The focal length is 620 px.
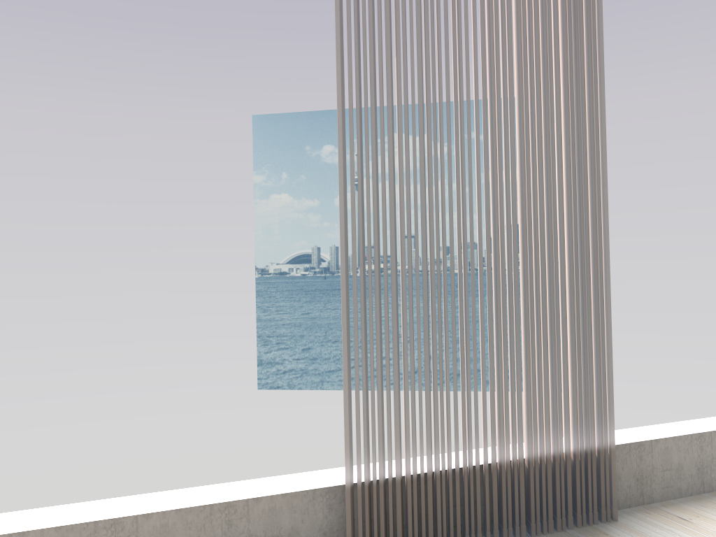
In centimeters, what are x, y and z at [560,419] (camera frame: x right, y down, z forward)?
(75, 56, 231)

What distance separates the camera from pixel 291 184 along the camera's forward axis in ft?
108

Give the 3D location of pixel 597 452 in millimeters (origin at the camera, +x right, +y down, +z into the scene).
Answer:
(926, 713, 2398)

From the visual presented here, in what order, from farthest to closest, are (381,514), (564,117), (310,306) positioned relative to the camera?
1. (310,306)
2. (564,117)
3. (381,514)

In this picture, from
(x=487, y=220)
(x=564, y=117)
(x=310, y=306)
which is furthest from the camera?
(x=310, y=306)

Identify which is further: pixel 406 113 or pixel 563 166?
pixel 563 166

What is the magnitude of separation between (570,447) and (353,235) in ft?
3.96

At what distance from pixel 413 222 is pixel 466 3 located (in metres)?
29.7

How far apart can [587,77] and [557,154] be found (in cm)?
35

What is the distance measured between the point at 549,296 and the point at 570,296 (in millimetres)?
89

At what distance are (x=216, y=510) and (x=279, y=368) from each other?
31.5 meters

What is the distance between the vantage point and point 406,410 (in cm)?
209

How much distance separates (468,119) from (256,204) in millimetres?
31673

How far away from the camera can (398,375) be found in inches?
82.9

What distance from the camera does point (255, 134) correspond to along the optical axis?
33232 mm

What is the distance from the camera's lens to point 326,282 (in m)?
32.5

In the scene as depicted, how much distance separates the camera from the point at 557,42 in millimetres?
2340

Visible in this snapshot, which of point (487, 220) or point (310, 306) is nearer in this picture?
point (487, 220)

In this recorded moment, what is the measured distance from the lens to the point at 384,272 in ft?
6.80

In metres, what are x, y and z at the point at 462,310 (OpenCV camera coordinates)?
(0.37, 0.15, 2.17)

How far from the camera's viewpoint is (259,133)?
33214 mm

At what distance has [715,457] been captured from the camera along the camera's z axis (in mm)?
2679

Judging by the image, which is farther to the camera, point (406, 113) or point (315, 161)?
point (315, 161)
